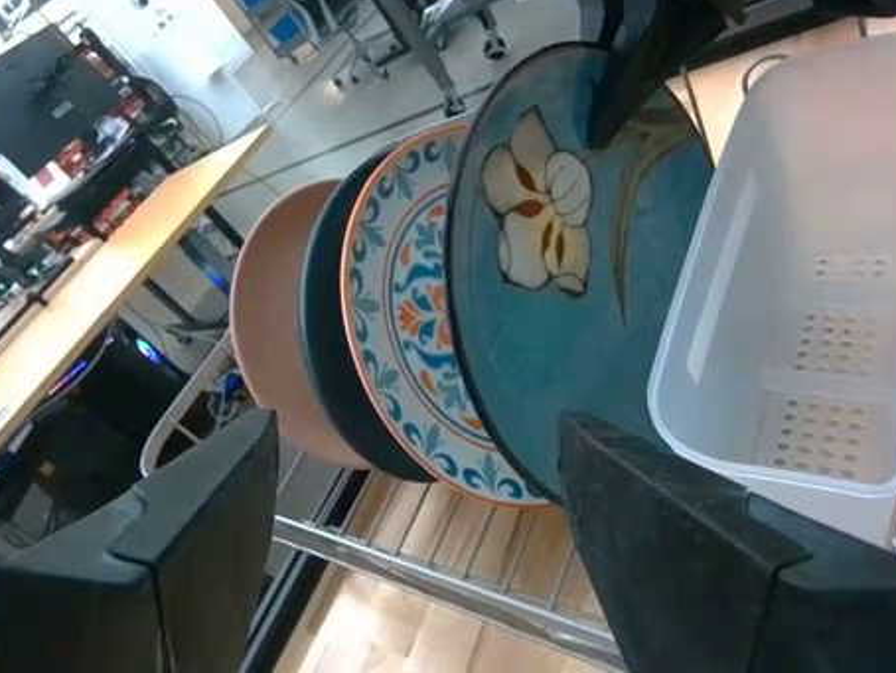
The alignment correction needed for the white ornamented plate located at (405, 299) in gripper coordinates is 0.4 in right and 1.5 in down.
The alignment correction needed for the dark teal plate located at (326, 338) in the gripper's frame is 1.1 in left and 2.2 in down.
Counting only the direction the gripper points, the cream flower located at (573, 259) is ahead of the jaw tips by 7.1 in.
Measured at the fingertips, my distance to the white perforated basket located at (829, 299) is 10.6 in.
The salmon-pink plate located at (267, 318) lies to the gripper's left.
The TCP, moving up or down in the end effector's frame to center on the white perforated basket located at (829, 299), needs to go 1.2 in down.
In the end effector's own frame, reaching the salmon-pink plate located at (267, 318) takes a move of 2.6 in left, 2.8 in down and 10.2 in forward.
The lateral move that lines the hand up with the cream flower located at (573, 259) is 3.3 in right.
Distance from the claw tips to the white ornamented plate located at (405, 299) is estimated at 8.0 in.
